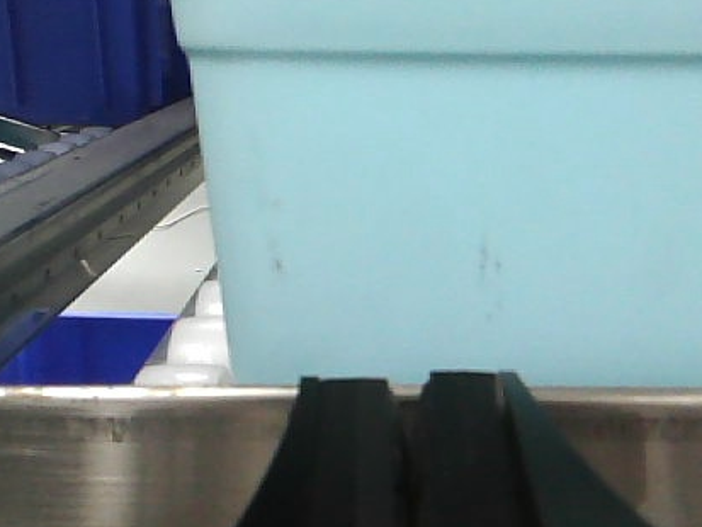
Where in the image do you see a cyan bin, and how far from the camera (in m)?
(575,182), 0.217 m

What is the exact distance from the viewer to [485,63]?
0.205 metres

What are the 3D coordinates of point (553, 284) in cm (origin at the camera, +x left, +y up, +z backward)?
(-5.6, -0.6, -23.0)

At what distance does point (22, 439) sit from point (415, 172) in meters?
0.116

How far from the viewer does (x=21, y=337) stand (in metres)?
0.371

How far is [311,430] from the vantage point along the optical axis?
0.337 ft

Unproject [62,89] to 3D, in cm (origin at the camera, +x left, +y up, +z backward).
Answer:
(21.3, 13.0, -63.2)

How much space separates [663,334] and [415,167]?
0.085m

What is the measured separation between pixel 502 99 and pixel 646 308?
2.88 inches

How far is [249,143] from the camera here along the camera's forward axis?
0.221 m

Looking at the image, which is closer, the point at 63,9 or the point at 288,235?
the point at 288,235

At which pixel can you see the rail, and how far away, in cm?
(63, 504), 21.2 cm

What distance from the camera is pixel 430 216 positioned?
8.83 inches

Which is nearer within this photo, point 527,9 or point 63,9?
point 527,9

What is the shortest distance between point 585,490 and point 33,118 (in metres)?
0.623

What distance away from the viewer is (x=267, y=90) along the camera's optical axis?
0.213 m

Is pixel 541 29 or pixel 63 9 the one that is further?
pixel 63 9

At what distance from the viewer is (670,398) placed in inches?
8.74

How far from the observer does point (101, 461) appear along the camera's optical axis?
0.700 feet
